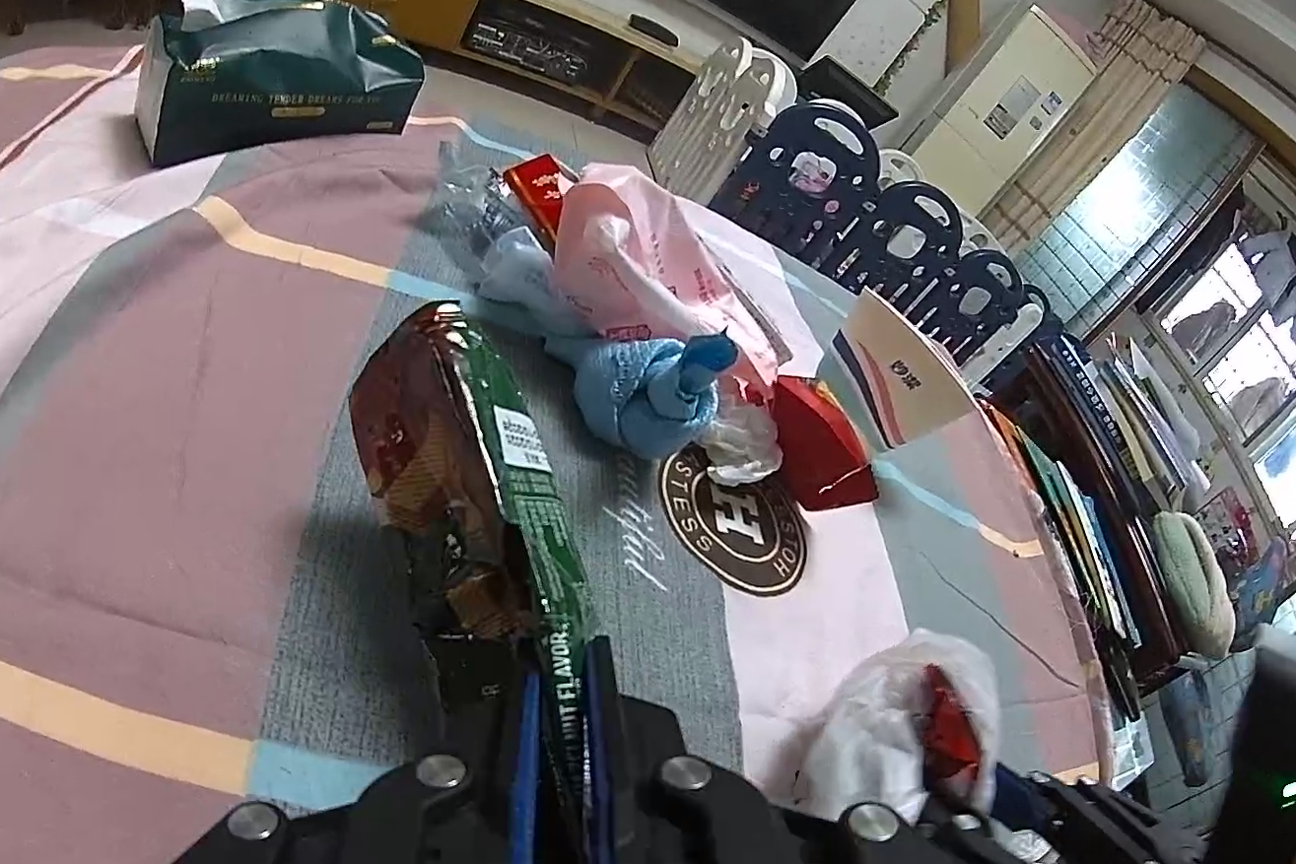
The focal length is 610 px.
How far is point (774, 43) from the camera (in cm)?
191.5
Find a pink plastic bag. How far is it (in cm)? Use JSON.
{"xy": [633, 265], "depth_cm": 21.7}
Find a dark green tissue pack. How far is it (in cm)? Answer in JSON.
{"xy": [243, 69], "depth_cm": 21.3}
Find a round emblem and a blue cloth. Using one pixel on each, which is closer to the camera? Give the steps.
Round emblem: at (747, 532), depth ≈ 26.0 cm
Blue cloth: at (644, 394), depth ≈ 22.6 cm
Comparison: 22.6 < 26.0
Closer to the camera: blue cloth
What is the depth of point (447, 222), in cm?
29.4
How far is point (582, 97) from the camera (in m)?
1.858
